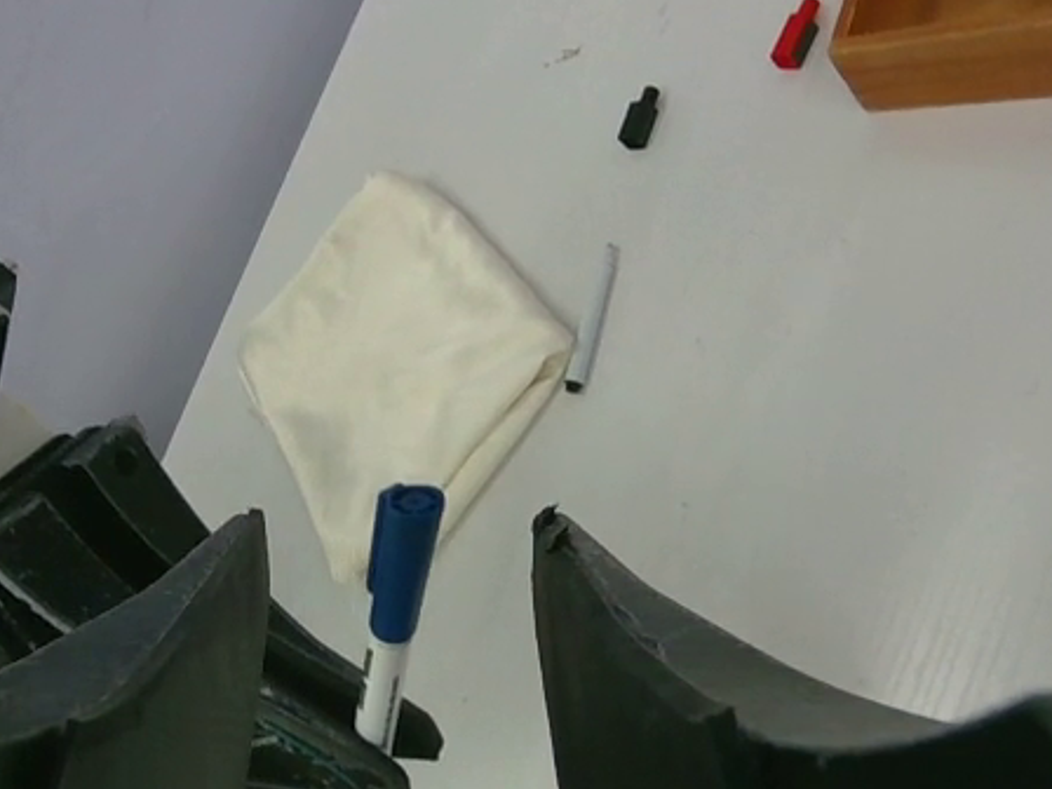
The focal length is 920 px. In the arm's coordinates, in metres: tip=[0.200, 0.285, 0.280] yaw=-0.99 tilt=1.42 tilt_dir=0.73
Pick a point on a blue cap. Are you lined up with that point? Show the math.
Blue cap: pixel (407, 513)
Spot straight below the gripper: (925, 715)
Gap right in the image: about -0.014 m
Gap up in the image: about 0.010 m
Image right, in the arm's axes = (cos(yaw), sin(yaw)) = (cos(-0.99), sin(-0.99)) = (0.549, -0.836)
Image up, in the arm's axes = (-sin(yaw), cos(yaw)) = (0.836, 0.549)
Move = gap right * image right + gap up * image up = -0.014 * (0.549, -0.836) + 0.010 * (0.836, 0.549) = (0.001, 0.017) m
New position = tip + move = (0.200, 0.285) + (0.001, 0.017) = (0.201, 0.302) m
Distance to move = sqrt(0.001^2 + 0.017^2) = 0.017 m
Lined up (within 0.02 m)? 0.017 < 0.02, so yes
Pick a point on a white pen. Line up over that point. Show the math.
White pen: pixel (590, 329)
Spot straight below the gripper: (925, 715)
Gap right in the image: about -0.112 m
Gap up in the image: about 0.207 m
Image right, in the arm's axes = (cos(yaw), sin(yaw)) = (cos(-0.99), sin(-0.99)) = (0.549, -0.836)
Image up, in the arm's axes = (-sin(yaw), cos(yaw)) = (0.836, 0.549)
Move = gap right * image right + gap up * image up = -0.112 * (0.549, -0.836) + 0.207 * (0.836, 0.549) = (0.112, 0.207) m
New position = tip + move = (0.200, 0.285) + (0.112, 0.207) = (0.312, 0.492) m
Distance to move = sqrt(0.112^2 + 0.207^2) = 0.235 m
Lined up before the move (within 0.02 m)? 0.235 >= 0.02, so no
